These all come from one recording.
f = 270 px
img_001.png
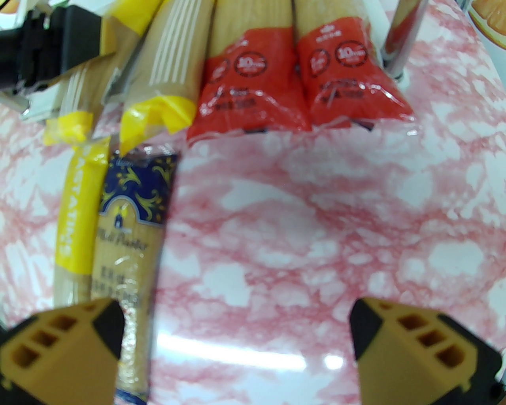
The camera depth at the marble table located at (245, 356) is 21.1 centimeters.
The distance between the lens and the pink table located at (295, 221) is 23.1 centimeters.
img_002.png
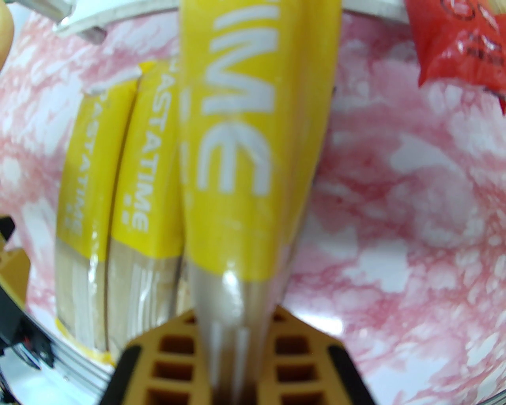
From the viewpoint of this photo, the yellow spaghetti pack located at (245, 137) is 4.6 centimeters away.
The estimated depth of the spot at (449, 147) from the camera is 15.2 centimeters.
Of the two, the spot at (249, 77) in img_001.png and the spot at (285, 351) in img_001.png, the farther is the spot at (285, 351) in img_001.png.
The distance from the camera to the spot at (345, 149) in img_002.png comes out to 17.4 centimeters.
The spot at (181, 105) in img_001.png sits 15.7 centimeters from the camera.
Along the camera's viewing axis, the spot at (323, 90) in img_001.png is 14.4 centimeters out.
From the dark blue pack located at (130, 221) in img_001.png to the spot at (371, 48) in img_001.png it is 24.5 centimeters.
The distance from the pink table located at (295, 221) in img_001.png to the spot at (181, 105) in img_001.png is 14.0 centimeters.
